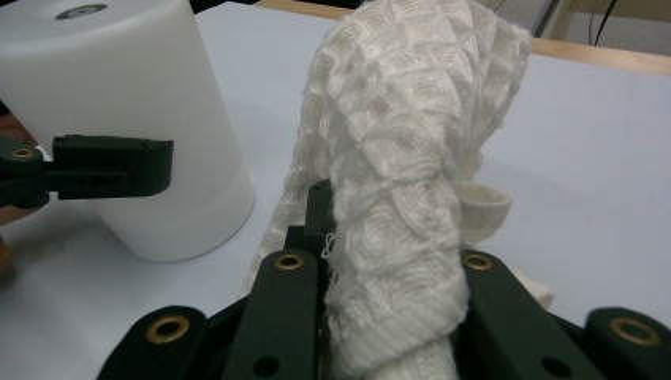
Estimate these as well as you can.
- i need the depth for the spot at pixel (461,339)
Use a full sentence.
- The spot at pixel (461,339) has a depth from the camera of 67 millimetres.
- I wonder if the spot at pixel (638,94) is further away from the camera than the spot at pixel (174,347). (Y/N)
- Y
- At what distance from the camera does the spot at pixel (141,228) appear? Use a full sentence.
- The spot at pixel (141,228) has a depth from the camera of 173 millimetres.
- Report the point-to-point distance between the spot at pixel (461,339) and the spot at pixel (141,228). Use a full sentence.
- A string stretched from the spot at pixel (461,339) to the spot at pixel (141,228) would measure 163 millimetres.
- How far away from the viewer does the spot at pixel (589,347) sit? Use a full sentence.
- The camera is separated from the spot at pixel (589,347) by 62 millimetres.
